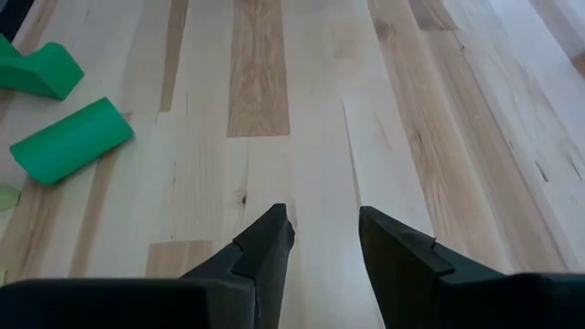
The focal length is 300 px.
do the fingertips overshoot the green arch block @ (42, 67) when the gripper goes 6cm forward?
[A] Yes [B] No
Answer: [B]
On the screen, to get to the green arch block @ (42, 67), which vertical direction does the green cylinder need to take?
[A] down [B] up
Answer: [B]
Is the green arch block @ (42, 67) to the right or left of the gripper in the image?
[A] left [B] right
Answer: [A]
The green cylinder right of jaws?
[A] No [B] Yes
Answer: [A]
